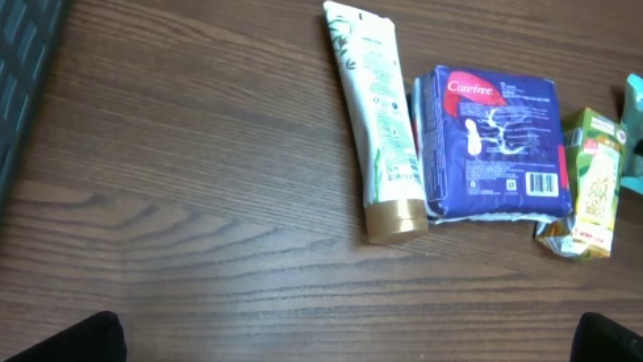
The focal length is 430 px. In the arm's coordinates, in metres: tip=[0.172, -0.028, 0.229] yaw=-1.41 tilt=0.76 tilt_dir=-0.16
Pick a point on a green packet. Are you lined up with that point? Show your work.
Green packet: at (577, 236)
Where the gripper would land if it went straight down: (246, 307)
Error right in the image ≈ 0.275 m
Error up in the image ≈ 0.061 m
Image right, in the arm's axes = (cos(yaw), sin(yaw)) = (cos(-1.41), sin(-1.41)) = (0.160, -0.987)
Image up, in the arm's axes = (-sin(yaw), cos(yaw)) = (0.987, 0.160)
Move = error right * image right + error up * image up = 0.275 * (0.160, -0.987) + 0.061 * (0.987, 0.160) = (0.104, -0.262) m
Goal = tip + move = (0.172, -0.028) + (0.104, -0.262) = (0.276, -0.290) m
Distance to move = sqrt(0.104^2 + (-0.262)^2) = 0.282 m
Lined up (within 0.02 m)? 0.282 >= 0.02, so no
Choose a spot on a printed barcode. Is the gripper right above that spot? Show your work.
Printed barcode: at (542, 182)
Where the gripper would land if it went straight down: (246, 307)
Error right in the image ≈ 0.227 m
Error up in the image ≈ 0.101 m
Image right, in the arm's axes = (cos(yaw), sin(yaw)) = (cos(-1.41), sin(-1.41)) = (0.160, -0.987)
Image up, in the arm's axes = (-sin(yaw), cos(yaw)) = (0.987, 0.160)
Move = error right * image right + error up * image up = 0.227 * (0.160, -0.987) + 0.101 * (0.987, 0.160) = (0.136, -0.208) m
Goal = tip + move = (0.172, -0.028) + (0.136, -0.208) = (0.308, -0.236) m
Distance to move = sqrt(0.136^2 + (-0.208)^2) = 0.249 m
Lined up (within 0.02 m)? 0.249 >= 0.02, so no
